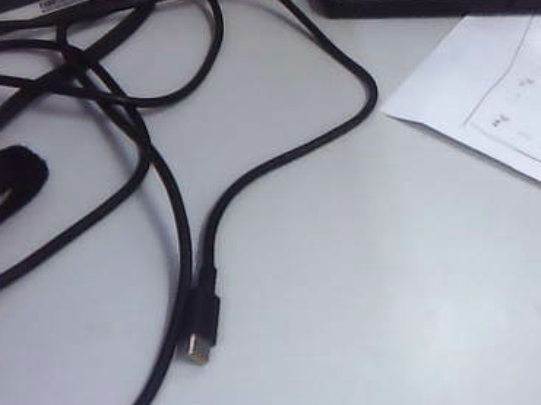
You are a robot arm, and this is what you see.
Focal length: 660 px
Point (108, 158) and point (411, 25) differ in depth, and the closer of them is point (108, 158).
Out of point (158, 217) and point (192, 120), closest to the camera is point (158, 217).
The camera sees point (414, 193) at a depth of 26.2 centimeters.
